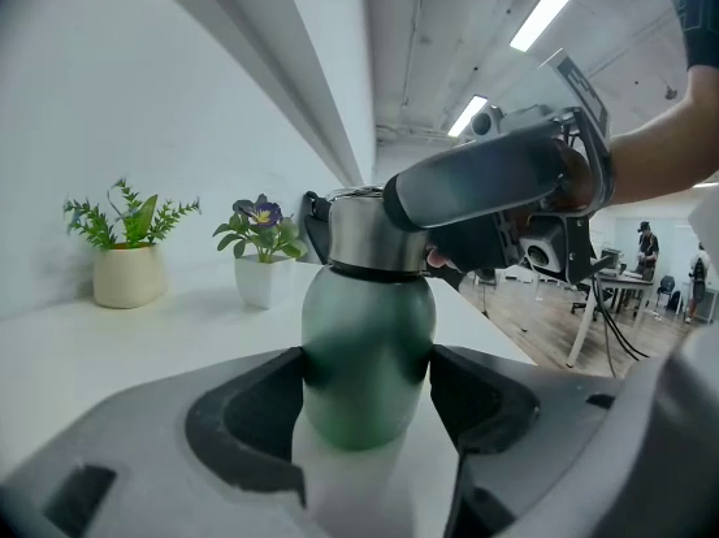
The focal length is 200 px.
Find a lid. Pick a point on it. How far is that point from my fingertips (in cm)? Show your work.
Where the fingertips would meet: at (377, 343), depth: about 11.0 cm
Lid: at (367, 239), depth: about 7.5 cm
Ahead = object depth - fingertip depth = 7.5 - 11.0 = -3.5 cm
Right of the fingertips: about -0.7 cm
Down from the fingertips: about -5.8 cm
Distance = sqrt(ahead^2 + right^2 + down^2) = sqrt((-3.5)^2 + (-0.7)^2 + (-5.8)^2) = 6.8 cm
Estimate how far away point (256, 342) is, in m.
0.179
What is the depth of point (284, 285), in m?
0.279
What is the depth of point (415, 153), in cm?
438.1
